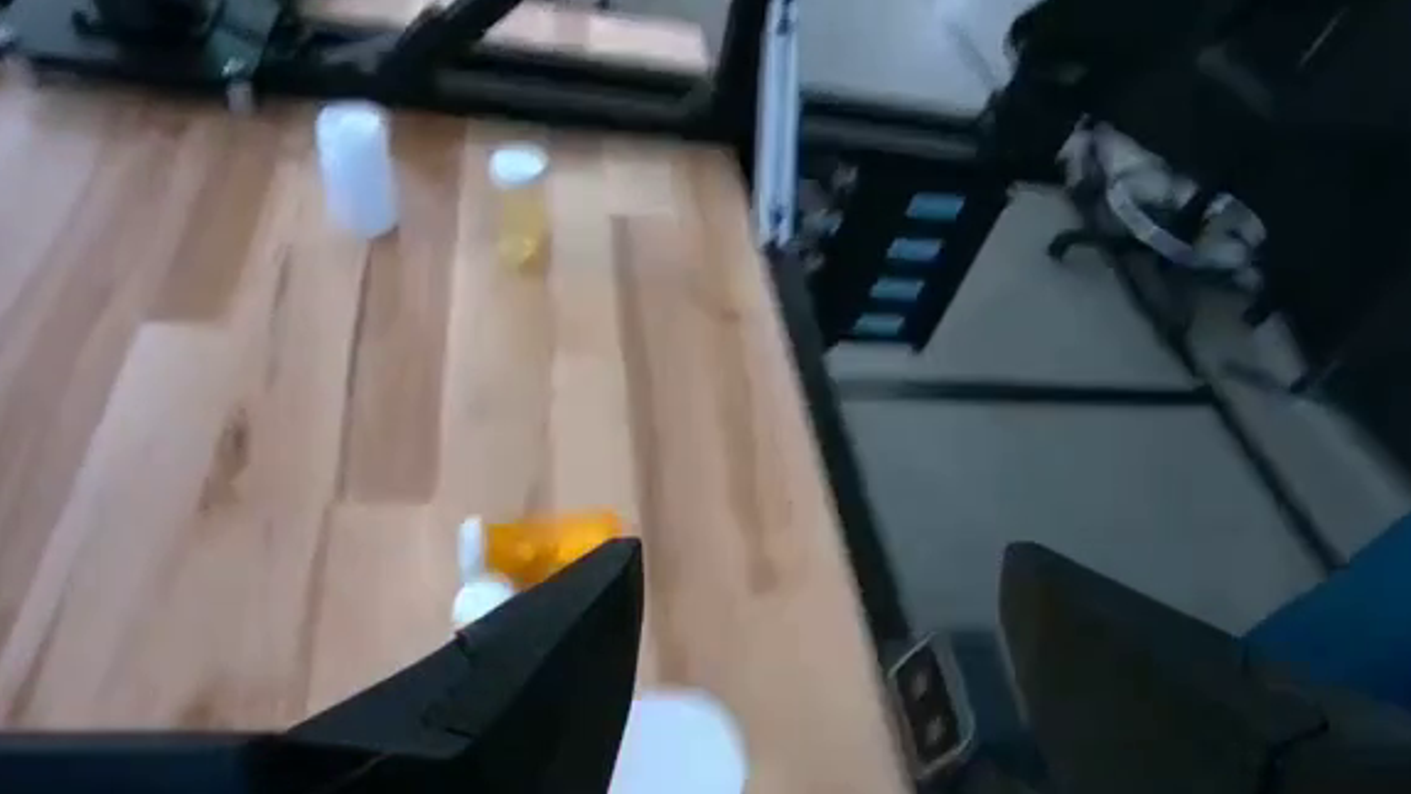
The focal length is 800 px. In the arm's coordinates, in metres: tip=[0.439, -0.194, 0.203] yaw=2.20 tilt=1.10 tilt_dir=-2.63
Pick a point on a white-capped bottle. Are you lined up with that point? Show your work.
White-capped bottle: pixel (674, 768)
Where the gripper would land if it went straight down: below the picture
Error right in the picture ≈ -0.003 m
Error up in the picture ≈ 0.025 m
Picture right, in the arm's axes = (cos(yaw), sin(yaw)) = (cos(2.20), sin(2.20)) = (-0.589, 0.808)
Picture up, in the arm's axes = (-sin(yaw), cos(yaw)) = (-0.808, -0.589)
Move = error right × picture right + error up × picture up = -0.003 × (-0.589, 0.808) + 0.025 × (-0.808, -0.589) = (-0.018, -0.017) m
Goal = tip + move = (0.439, -0.194) + (-0.018, -0.017) = (0.421, -0.211) m
Length of the move = √((-0.018)² + (-0.017)²) = 0.025 m
Lined up (within 0.02 m)? 0.025 ≥ 0.02, so no
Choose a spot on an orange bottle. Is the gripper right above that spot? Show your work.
Orange bottle: pixel (556, 539)
Where the gripper would land if it went straight down: below the picture
Error right in the picture ≈ -0.053 m
Error up in the picture ≈ 0.129 m
Picture right, in the arm's axes = (cos(yaw), sin(yaw)) = (cos(2.20), sin(2.20)) = (-0.589, 0.808)
Picture up, in the arm's axes = (-sin(yaw), cos(yaw)) = (-0.808, -0.589)
Move = error right × picture right + error up × picture up = -0.053 × (-0.589, 0.808) + 0.129 × (-0.808, -0.589) = (-0.073, -0.119) m
Goal = tip + move = (0.439, -0.194) + (-0.073, -0.119) = (0.366, -0.313) m
Length of the move = √((-0.073)² + (-0.119)²) = 0.140 m
Lined up (within 0.02 m)? 0.140 ≥ 0.02, so no
